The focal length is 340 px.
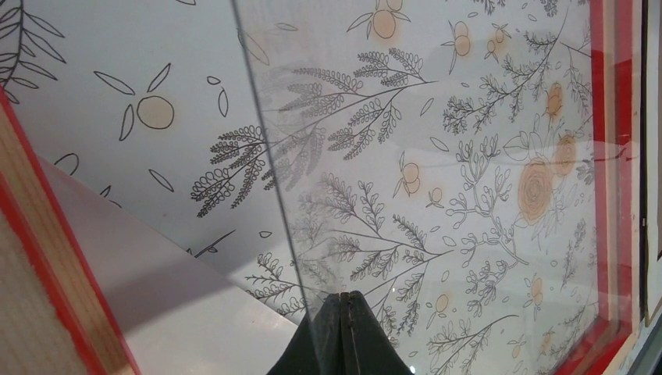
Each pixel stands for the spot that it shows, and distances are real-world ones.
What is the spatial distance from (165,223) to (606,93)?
0.286 meters

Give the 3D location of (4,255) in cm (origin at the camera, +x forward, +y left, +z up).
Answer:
(7.0, 6.8, -1.4)

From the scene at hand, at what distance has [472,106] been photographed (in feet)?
0.537

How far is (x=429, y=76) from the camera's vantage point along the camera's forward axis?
14.6 centimetres

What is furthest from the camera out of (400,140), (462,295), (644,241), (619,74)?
(644,241)

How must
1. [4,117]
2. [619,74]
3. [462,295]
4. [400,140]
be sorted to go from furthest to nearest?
1. [619,74]
2. [462,295]
3. [400,140]
4. [4,117]

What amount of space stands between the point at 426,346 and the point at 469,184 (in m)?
0.082

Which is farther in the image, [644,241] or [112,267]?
[644,241]

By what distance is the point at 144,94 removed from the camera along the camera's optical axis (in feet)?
0.294

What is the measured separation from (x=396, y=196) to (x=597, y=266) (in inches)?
9.14

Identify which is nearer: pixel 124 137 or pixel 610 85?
pixel 124 137

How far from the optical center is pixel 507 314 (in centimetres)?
20.2

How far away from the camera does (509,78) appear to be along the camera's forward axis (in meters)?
0.178

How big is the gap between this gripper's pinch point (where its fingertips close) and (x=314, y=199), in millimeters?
41

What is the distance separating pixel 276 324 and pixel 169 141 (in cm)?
7.0

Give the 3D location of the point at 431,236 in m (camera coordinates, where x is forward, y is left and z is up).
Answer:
(0.157, -0.046, -0.023)

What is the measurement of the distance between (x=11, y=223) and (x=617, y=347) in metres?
0.384

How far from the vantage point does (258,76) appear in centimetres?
10.6

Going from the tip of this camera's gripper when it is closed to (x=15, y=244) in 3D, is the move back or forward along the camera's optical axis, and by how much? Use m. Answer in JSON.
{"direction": "back", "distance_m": 0.024}

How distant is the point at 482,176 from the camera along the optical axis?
0.174m

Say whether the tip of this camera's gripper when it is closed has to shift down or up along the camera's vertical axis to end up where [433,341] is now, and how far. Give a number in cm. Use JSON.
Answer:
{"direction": "down", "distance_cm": 4.2}

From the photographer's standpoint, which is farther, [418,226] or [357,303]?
[418,226]

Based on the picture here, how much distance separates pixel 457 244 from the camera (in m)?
0.168

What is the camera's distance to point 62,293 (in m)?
0.079

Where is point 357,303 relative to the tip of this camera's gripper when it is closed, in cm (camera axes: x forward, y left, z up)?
(-1.4, -0.4, 0.6)

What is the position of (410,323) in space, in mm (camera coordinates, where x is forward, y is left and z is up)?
(156, -36, -63)
